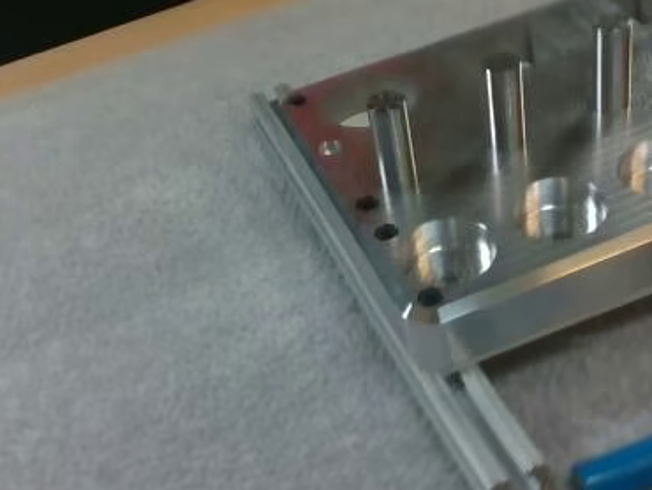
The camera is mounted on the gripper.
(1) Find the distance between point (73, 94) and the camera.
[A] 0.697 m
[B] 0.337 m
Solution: [A]
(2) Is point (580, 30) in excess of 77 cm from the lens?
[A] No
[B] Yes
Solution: [A]
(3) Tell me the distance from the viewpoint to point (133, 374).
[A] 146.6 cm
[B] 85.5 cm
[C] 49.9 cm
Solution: [C]
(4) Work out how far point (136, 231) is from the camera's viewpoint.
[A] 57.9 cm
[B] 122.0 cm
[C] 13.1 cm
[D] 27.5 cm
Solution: [A]
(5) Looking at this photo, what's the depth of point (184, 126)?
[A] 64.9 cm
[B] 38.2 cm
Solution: [A]
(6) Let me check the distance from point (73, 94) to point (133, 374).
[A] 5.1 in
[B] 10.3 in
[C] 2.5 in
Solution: [B]
